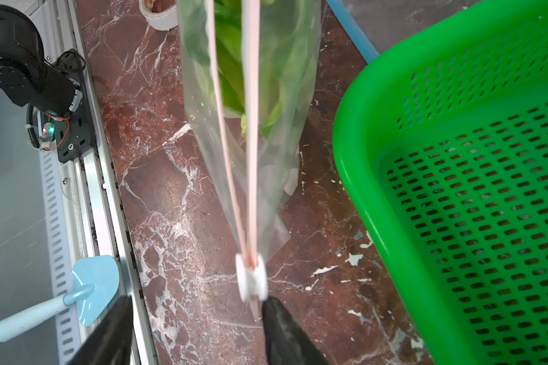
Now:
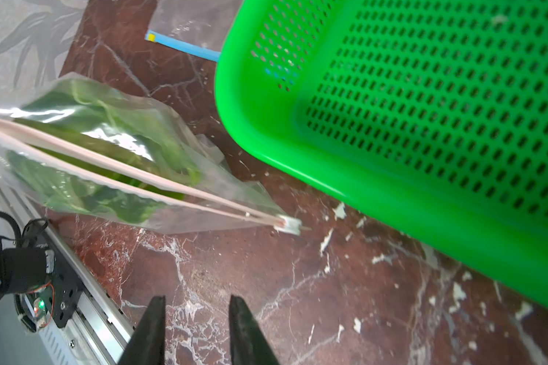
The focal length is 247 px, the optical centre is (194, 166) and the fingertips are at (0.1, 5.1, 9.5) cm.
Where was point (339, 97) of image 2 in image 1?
[438, 172]
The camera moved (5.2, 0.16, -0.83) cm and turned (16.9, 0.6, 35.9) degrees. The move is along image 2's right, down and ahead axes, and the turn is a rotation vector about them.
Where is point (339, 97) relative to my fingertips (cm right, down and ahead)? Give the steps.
Same point in image 1: (438, 172)
Lens distortion: small
Without the rotation = (438, 172) rotated by (-16.9, -0.6, -35.9) degrees = (405, 101)
Disparity in x = 405 - 339 = 66 px
Pixels from centre = 405 - 194 = 211 px
Depth = (focal length × move right - pixels from centre × move ahead) / disparity = (247 × 5.2 - 211 × (-0.83)) / 66 = (1284.4 - (-175.13)) / 66 = 1459.53 / 66 = 22.1 cm
Right of the camera ≈ 13.0 cm
Down from the camera ≈ -5.8 cm
From the fingertips = (right, down, depth) - fingertips = (13.0, -5.8, 22.1) - (0.1, 5.1, 9.5) = (12.9, -10.9, 12.6) cm
Between the fingers? no
